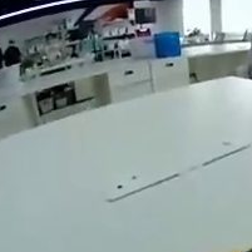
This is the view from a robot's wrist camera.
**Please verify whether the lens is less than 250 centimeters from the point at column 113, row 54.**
No

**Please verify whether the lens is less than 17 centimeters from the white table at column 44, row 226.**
No

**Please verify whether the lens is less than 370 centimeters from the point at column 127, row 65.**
Yes

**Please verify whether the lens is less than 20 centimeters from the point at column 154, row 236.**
No

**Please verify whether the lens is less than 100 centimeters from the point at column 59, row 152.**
Yes

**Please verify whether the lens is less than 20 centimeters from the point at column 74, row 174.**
No

